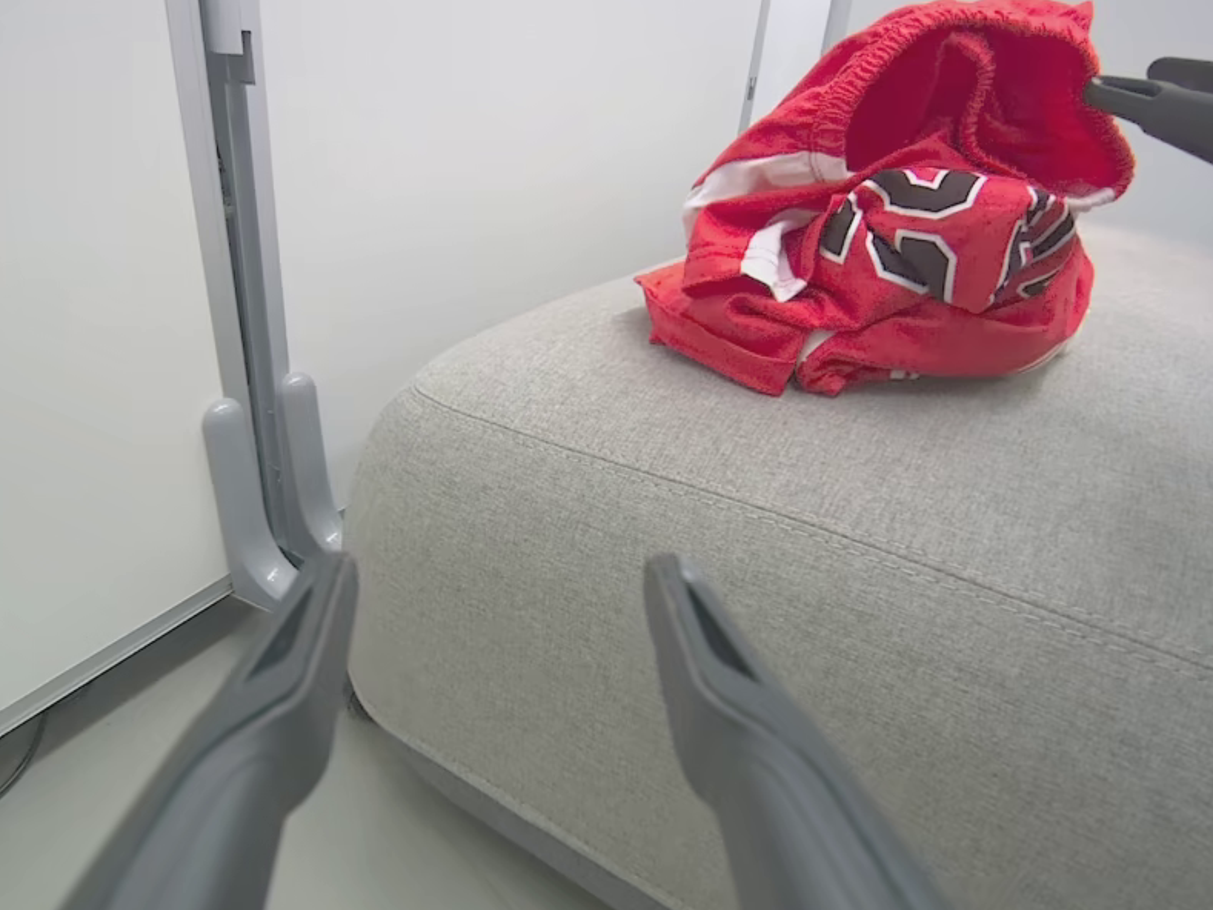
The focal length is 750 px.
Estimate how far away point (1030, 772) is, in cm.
25.8
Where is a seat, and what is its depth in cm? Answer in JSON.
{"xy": [924, 531], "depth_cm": 28.6}
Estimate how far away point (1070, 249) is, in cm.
31.0
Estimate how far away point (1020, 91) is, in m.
0.31
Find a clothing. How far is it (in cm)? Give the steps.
Position in the image: (895, 225)
Endpoints: (682, 219), (1133, 169)
Apparent span = √((1133 − 682)² + (219 − 169)²) = 454 px
True span ≈ 18.9 cm
Depth = focal length × true span / apparent span = 750 × 18.9 / 454 = 31.2 cm
